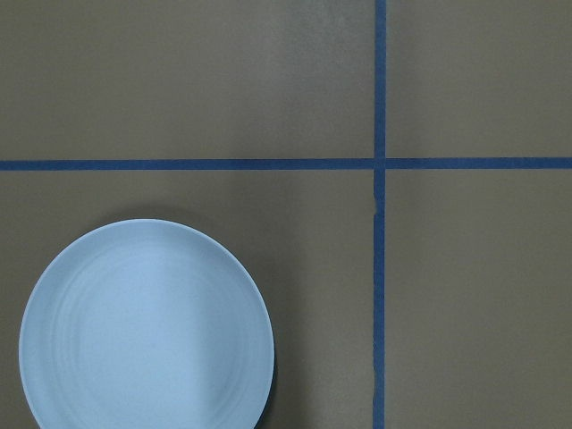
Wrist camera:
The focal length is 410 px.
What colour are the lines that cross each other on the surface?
Dark blue
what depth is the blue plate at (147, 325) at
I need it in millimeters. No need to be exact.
382 mm
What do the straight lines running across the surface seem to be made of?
They look like strips of tape.
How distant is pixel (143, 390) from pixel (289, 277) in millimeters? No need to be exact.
169 mm
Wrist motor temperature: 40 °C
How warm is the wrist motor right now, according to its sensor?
The wrist motor is at 40 °C.
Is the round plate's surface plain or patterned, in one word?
Plain
